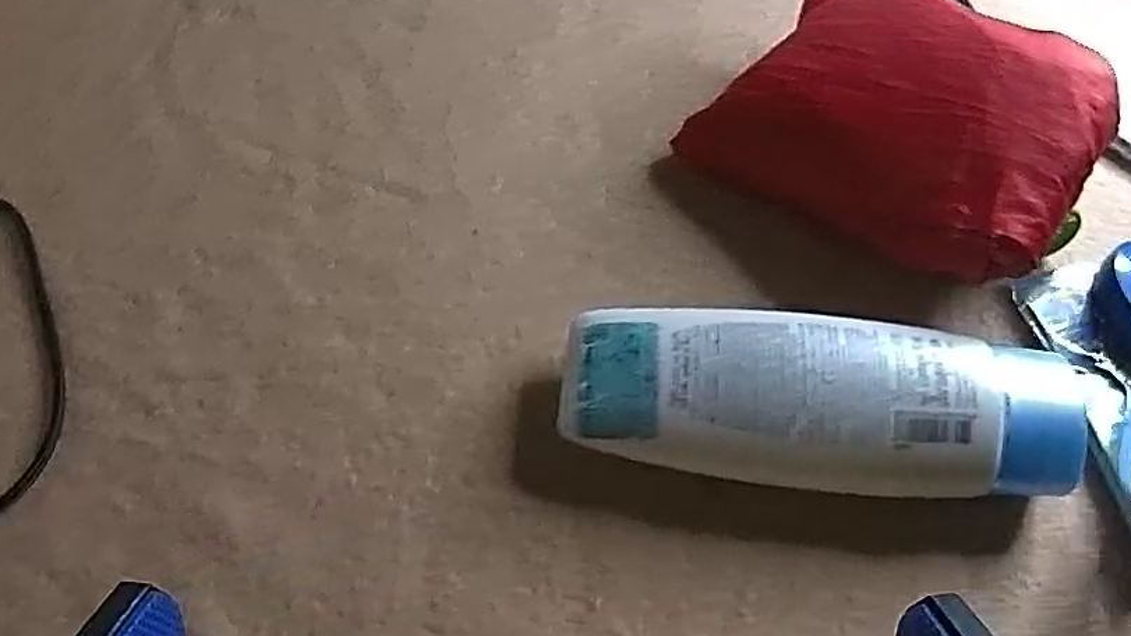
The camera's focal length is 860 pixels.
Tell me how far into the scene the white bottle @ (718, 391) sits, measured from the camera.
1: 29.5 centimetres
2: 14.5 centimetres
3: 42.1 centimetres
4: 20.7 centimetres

4: 20.7 centimetres

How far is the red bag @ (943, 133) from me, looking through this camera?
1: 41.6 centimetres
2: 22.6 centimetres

2: 22.6 centimetres

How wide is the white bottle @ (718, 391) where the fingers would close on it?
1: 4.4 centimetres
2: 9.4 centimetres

1: 4.4 centimetres

